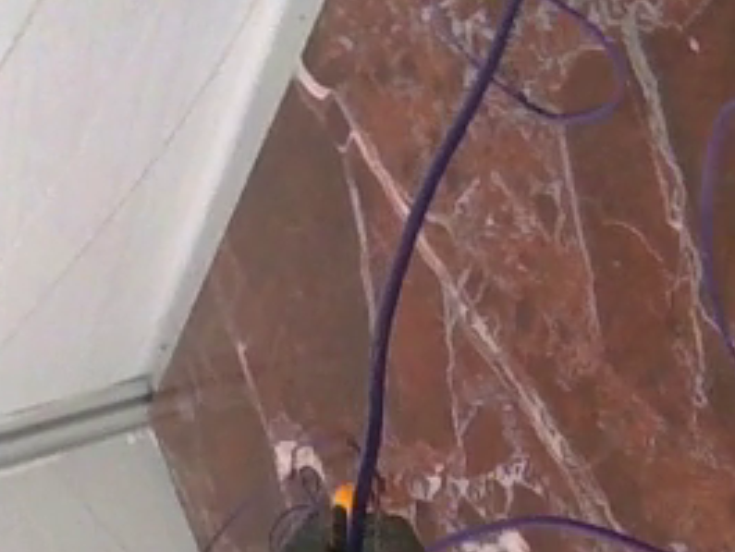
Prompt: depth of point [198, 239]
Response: ~615 millimetres

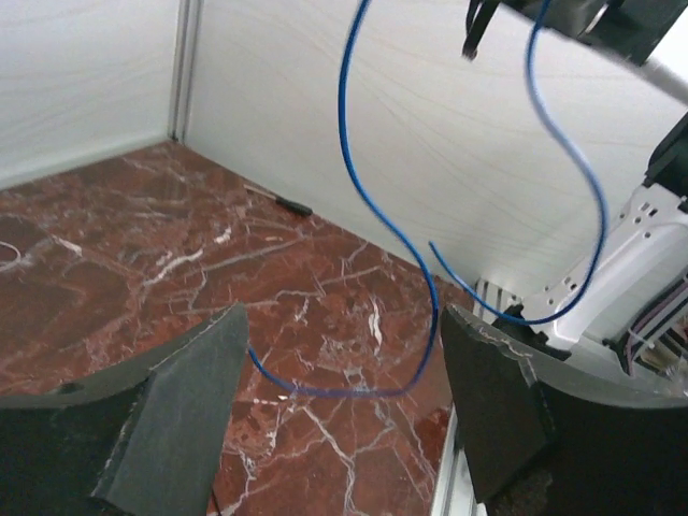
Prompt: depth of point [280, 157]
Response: ~871 millimetres

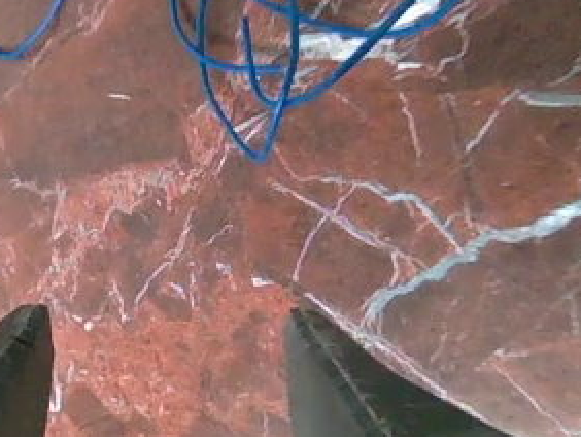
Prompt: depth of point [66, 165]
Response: ~266 millimetres

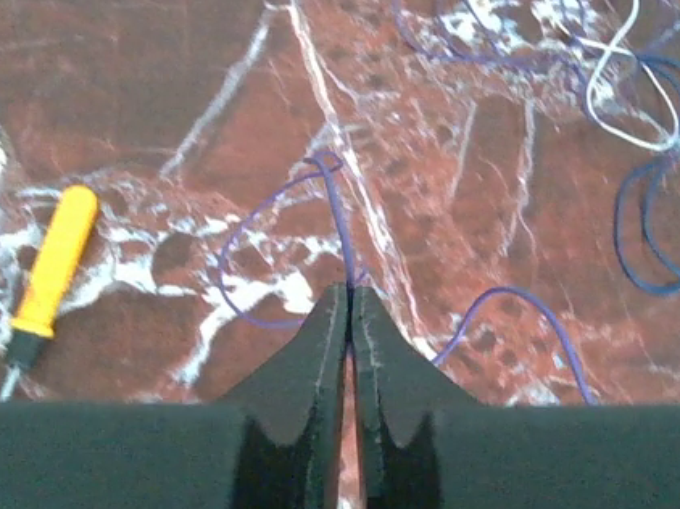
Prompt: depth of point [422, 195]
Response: ~358 millimetres

